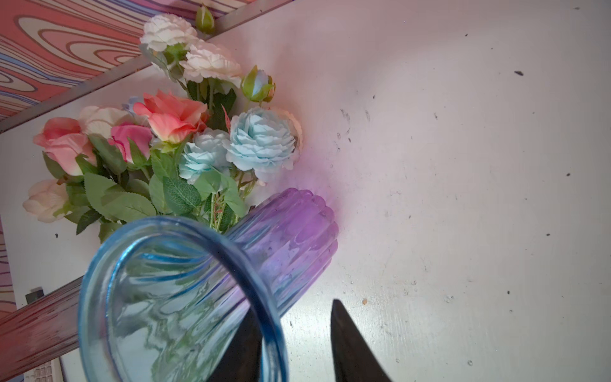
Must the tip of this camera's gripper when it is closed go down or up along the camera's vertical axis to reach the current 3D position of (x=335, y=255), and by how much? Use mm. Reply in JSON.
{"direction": "down", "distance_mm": 30}

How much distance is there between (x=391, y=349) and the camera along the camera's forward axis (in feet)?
0.882

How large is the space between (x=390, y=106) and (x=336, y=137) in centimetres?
7.1

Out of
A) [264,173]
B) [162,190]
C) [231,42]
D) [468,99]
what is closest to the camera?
[264,173]

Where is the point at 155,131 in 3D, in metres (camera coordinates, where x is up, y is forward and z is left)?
(0.061, 0.237, 0.152)

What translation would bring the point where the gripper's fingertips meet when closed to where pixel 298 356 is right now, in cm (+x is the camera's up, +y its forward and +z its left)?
(-17.2, 21.1, -0.9)

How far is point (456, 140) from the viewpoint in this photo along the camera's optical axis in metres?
0.239

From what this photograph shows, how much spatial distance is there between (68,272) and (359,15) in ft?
2.238

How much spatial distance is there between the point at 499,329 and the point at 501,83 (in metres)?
0.250

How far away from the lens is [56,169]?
29.4 cm

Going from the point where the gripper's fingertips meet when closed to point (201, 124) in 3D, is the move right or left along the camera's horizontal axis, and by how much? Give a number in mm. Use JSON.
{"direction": "left", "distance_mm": 104}

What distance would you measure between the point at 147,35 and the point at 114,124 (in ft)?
0.398

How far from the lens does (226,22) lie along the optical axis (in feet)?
1.057

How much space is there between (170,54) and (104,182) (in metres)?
0.185

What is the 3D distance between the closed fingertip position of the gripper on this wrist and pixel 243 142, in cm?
14.5

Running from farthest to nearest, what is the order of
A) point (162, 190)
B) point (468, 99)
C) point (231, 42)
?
point (231, 42), point (162, 190), point (468, 99)

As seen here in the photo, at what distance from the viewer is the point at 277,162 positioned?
0.215 meters

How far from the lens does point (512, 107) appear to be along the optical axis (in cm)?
22.3

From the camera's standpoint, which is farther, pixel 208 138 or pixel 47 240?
pixel 47 240

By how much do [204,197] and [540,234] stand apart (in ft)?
1.222

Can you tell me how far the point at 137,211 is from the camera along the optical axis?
0.302 metres

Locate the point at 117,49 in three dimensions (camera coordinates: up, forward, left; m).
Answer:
(0.225, 0.363, 0.298)

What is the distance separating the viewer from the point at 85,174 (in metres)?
0.282

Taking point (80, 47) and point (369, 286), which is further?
point (80, 47)

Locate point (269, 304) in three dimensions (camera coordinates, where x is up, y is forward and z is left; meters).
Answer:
(-0.032, 0.065, 0.007)

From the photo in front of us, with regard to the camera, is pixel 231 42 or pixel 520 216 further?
pixel 231 42

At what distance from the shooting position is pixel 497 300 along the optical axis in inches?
9.25
